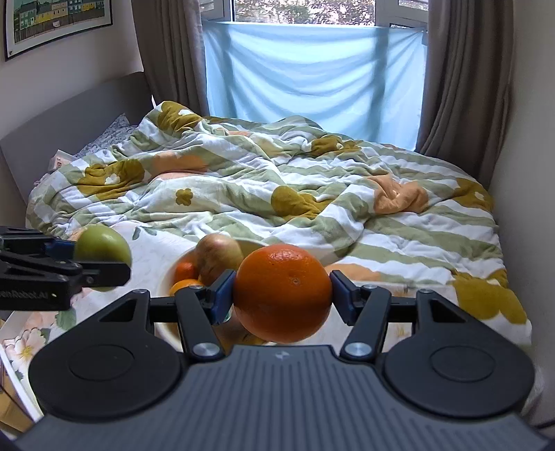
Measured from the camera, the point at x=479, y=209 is 28.3 inches away.
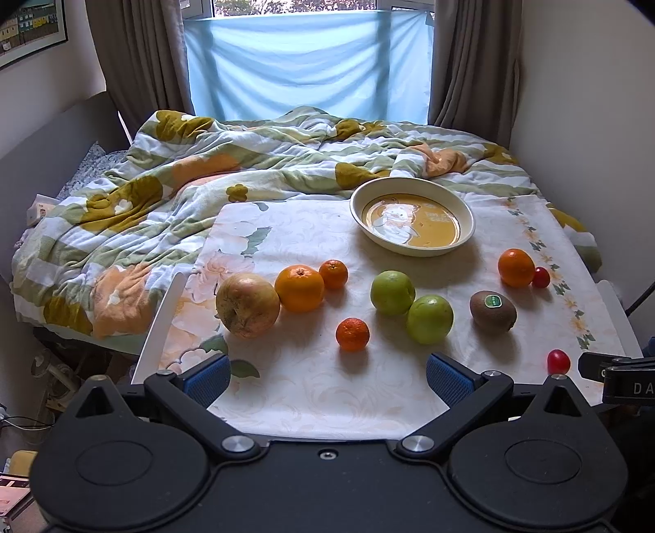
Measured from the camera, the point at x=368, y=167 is 38.1 inches away.
